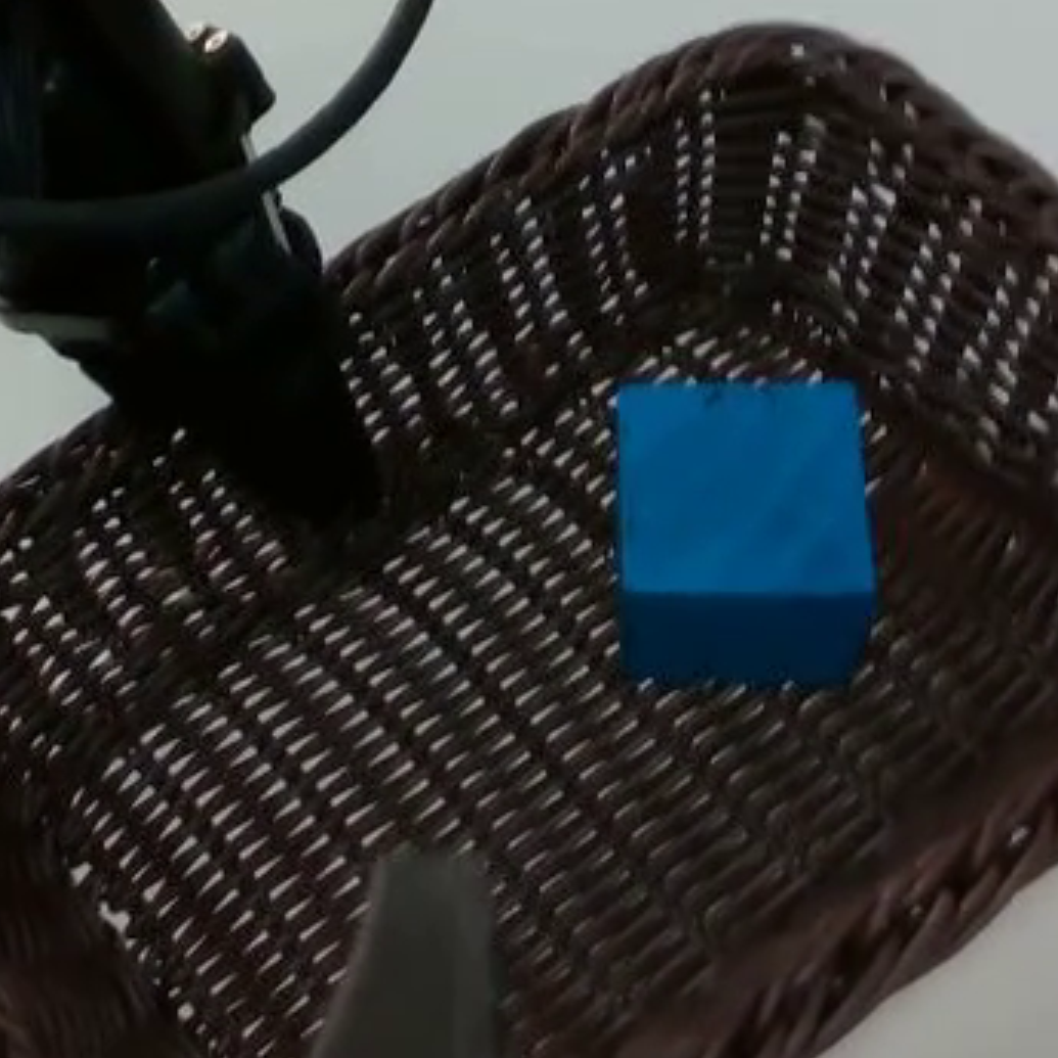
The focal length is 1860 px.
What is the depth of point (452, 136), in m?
0.733
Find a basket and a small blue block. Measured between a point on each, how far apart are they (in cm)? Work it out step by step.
Basket: at (118, 734), depth ≈ 52.7 cm
Small blue block: at (792, 565), depth ≈ 48.1 cm
Offset in the image plane ≈ 18.5 cm
Depth offset = 52.7 − 48.1 = 4.6 cm
Total distance = √(offset in the image plane² + depth offset²) = √(18.5² + 4.6²) = 19.1 cm
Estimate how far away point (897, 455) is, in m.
0.568
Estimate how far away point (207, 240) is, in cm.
36.8
